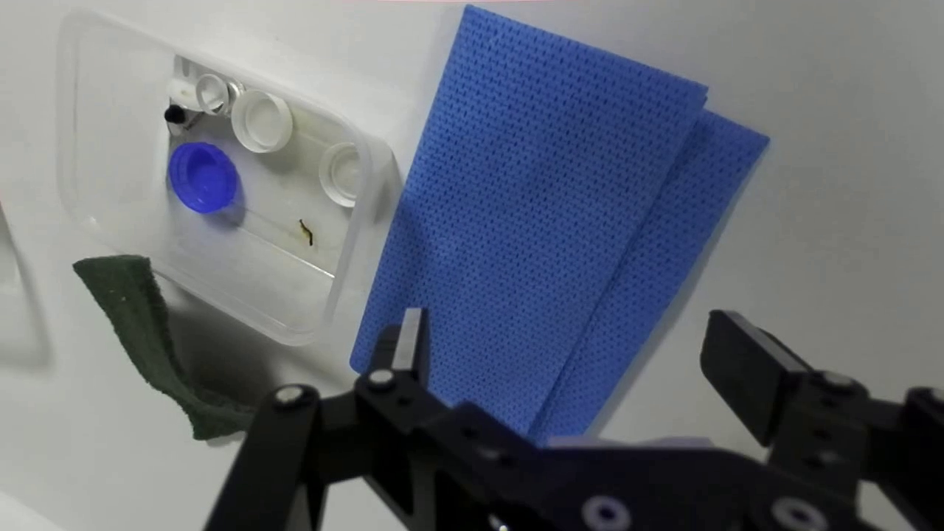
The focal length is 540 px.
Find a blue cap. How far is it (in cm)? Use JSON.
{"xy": [203, 177], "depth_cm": 31.0}
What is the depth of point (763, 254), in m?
0.233
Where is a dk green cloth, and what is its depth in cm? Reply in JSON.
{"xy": [148, 332], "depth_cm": 28.1}
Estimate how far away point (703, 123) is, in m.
0.216
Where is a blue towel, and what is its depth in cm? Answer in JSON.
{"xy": [531, 222], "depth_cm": 25.0}
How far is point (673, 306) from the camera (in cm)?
25.3
